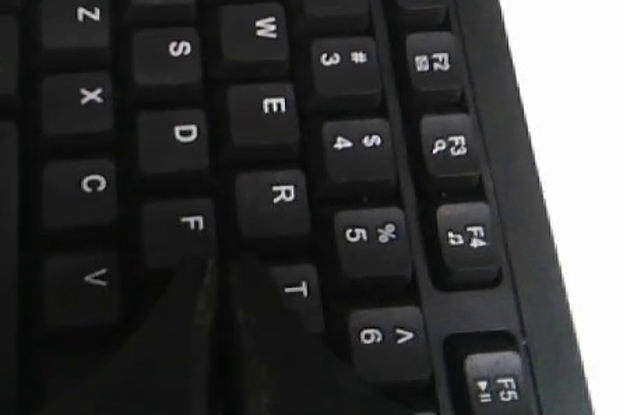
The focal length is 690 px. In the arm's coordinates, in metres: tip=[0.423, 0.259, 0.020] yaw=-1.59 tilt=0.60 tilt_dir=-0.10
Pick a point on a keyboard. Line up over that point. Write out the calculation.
Keyboard: at (152, 60)
Going straight down, the gripper lands at: (216, 339)
Error right in the image ≈ -0.014 m
Error up in the image ≈ 0.056 m
Image right, in the arm's axes = (cos(yaw), sin(yaw)) = (cos(-1.59), sin(-1.59)) = (-0.019, -1.000)
Image up, in the arm's axes = (-sin(yaw), cos(yaw)) = (1.000, -0.019)
Move = error right × image right + error up × image up = -0.014 × (-0.019, -1.000) + 0.056 × (1.000, -0.019) = (0.056, 0.013) m
New position = tip + move = (0.423, 0.259) + (0.056, 0.013) = (0.479, 0.272) m
Length of the move = √(0.056² + 0.013²) = 0.057 m
Lined up before moving (within 0.02 m)? 0.057 ≥ 0.02, so no
